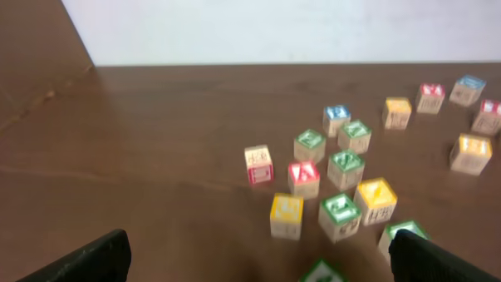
### If the image is covered over from the top downward, is the green block located at 340,207 hidden before the red-edged block located at 494,107? Answer in JSON.
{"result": "no"}

### Claim one: the yellow block located at 287,204 sits left of the red-edged block located at 494,107. Claim two: the yellow block located at 287,204 sits right of the red-edged block located at 494,107. Which claim is false, the first claim or the second claim? Answer in JSON.
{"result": "the second claim"}

### Sweeping the yellow block located at 287,204 away from the red-edged block located at 494,107 means moving it which way in the image, right or left? Answer in JSON.
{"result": "left"}

### Which way should the camera pan to push the green block located at 340,207 out of the frame as quickly as possible: right or left? Answer in JSON.
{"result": "left"}

